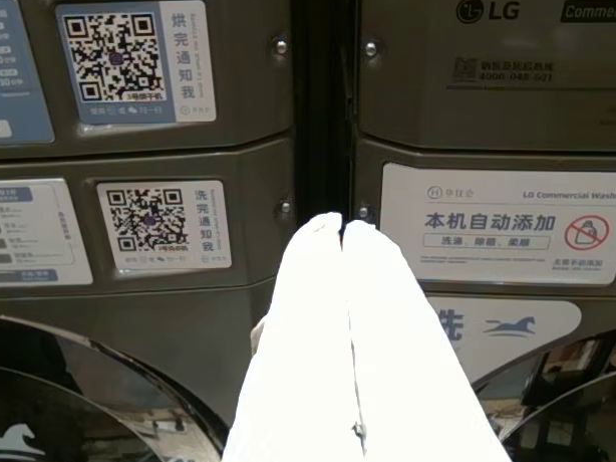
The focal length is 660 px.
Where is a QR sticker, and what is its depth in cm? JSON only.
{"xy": [166, 217], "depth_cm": 55.1}
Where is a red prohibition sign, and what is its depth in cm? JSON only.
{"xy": [589, 227], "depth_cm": 52.4}
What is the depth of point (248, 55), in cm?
47.0
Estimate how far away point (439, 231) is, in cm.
54.2
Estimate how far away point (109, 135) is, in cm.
49.9
